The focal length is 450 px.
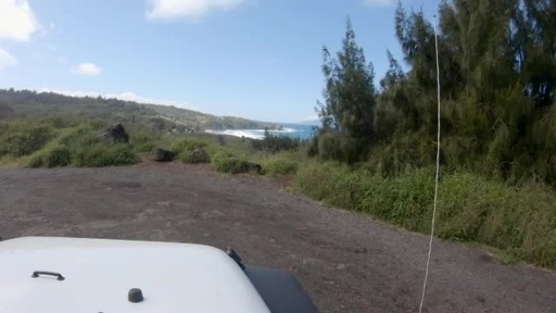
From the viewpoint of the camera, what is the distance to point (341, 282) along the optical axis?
4.37 m

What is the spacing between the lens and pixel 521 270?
4.91m

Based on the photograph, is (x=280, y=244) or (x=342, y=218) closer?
(x=280, y=244)

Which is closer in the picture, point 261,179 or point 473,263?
point 473,263

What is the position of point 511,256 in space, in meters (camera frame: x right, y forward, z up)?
(2.72, 5.21, -1.16)

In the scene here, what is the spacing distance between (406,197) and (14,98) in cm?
5288

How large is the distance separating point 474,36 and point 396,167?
8.47 feet

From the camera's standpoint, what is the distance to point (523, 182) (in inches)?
273

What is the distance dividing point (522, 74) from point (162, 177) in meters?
7.60

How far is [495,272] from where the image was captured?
4.82m

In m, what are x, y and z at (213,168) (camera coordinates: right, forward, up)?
(-1.68, 11.66, -0.32)

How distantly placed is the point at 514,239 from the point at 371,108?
4.26 meters

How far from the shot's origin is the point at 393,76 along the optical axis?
870 cm

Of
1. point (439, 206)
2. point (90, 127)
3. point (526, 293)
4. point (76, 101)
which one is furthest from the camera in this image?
point (76, 101)

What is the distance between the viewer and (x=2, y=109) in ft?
109

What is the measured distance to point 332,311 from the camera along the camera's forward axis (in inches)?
148

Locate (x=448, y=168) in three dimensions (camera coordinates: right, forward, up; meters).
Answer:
(2.92, 7.68, -0.21)

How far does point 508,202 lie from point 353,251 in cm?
240

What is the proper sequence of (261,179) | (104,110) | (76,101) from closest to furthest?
(261,179) → (104,110) → (76,101)

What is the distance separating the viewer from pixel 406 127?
27.9ft

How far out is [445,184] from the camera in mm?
6918

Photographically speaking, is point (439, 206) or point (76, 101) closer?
point (439, 206)

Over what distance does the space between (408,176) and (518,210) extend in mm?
1957
